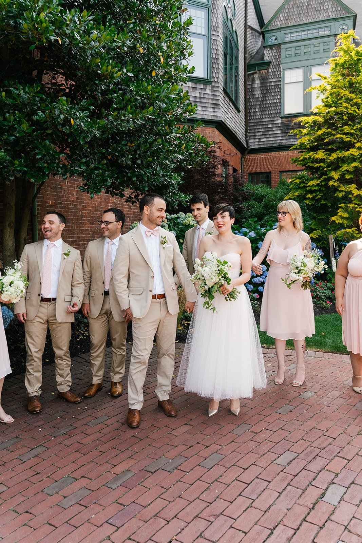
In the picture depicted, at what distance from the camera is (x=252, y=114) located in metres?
18.5

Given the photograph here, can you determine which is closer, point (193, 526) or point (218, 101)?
point (193, 526)

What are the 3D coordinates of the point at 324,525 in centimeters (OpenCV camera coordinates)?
(96, 169, 276)

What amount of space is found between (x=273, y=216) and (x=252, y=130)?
7.24m

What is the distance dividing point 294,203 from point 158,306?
7.48ft

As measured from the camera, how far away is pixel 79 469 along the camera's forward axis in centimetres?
346

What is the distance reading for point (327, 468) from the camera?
135 inches

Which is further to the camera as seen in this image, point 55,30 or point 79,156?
point 79,156

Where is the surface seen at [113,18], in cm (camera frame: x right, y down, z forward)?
(-91, -340, 557)

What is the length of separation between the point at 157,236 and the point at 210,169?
7.33 meters

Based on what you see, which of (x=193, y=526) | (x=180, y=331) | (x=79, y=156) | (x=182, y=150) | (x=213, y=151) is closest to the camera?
(x=193, y=526)

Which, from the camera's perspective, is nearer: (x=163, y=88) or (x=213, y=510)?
(x=213, y=510)

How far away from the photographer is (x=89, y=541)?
104 inches

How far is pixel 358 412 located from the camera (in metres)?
4.46

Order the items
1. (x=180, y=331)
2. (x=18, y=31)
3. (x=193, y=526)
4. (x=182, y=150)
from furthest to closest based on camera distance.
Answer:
(x=180, y=331) > (x=182, y=150) > (x=18, y=31) > (x=193, y=526)

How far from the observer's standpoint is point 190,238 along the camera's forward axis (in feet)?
20.1

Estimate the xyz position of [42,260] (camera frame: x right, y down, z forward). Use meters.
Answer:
(-1.55, -0.12, 4.63)

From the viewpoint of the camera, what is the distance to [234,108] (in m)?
16.0

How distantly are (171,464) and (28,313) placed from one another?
2.26 metres

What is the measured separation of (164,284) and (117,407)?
1524mm

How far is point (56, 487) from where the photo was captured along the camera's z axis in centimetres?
322

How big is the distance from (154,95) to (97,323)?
2980 mm

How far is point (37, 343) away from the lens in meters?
4.63
